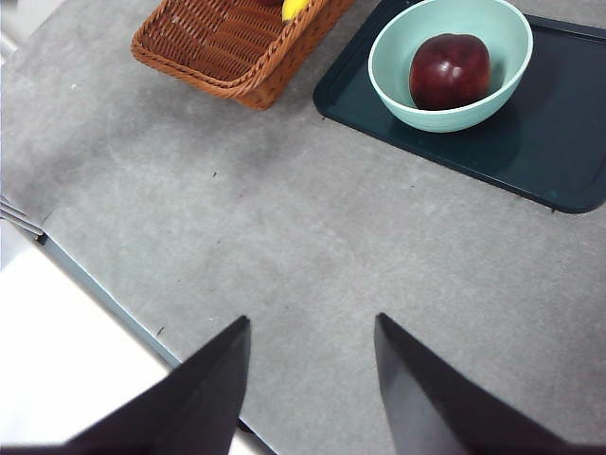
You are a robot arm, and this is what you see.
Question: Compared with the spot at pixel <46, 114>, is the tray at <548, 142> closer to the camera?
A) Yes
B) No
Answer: A

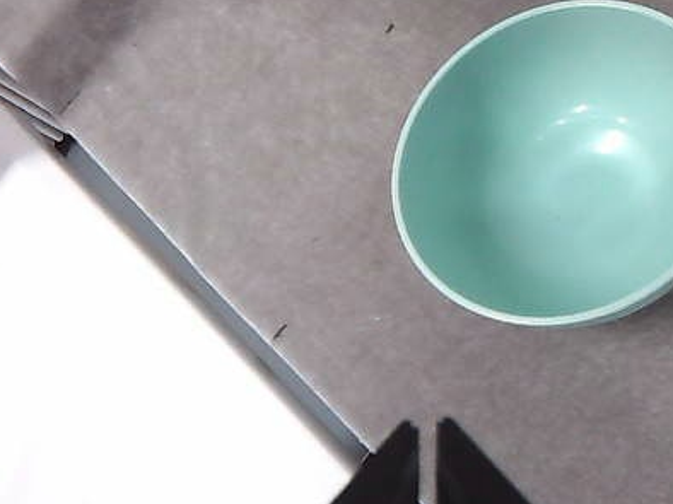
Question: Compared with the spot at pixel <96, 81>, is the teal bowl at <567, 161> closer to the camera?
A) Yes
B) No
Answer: A

